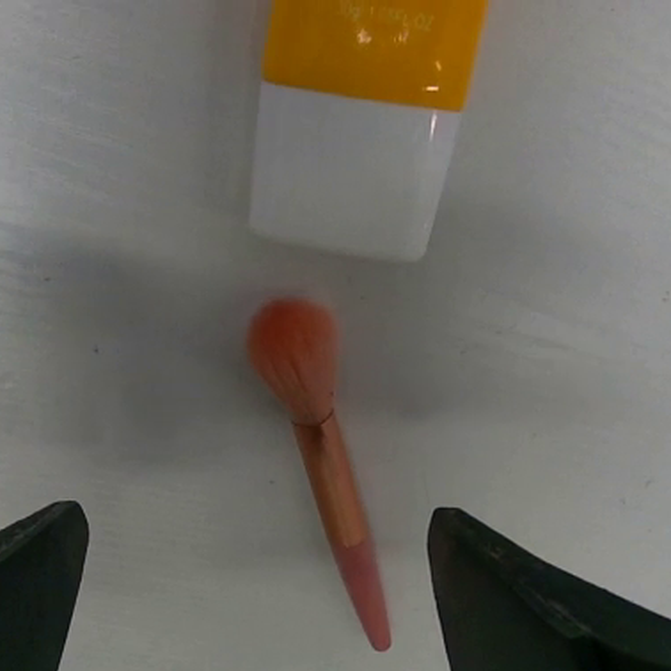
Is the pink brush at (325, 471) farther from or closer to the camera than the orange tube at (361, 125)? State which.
Farther
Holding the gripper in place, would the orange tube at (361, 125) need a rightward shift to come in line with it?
No
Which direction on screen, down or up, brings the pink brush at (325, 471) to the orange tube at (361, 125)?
Up
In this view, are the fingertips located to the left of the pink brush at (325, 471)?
Yes
